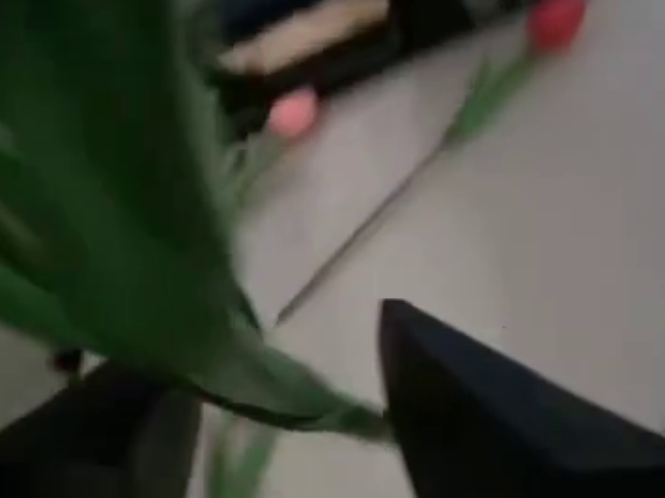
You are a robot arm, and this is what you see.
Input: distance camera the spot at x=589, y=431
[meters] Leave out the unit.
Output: 0.068
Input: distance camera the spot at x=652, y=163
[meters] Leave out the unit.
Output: 0.404
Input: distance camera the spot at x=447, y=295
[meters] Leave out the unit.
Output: 0.395
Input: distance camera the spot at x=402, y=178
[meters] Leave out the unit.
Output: 0.476
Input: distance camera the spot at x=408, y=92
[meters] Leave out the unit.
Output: 0.542
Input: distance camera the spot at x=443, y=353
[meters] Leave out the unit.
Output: 0.086
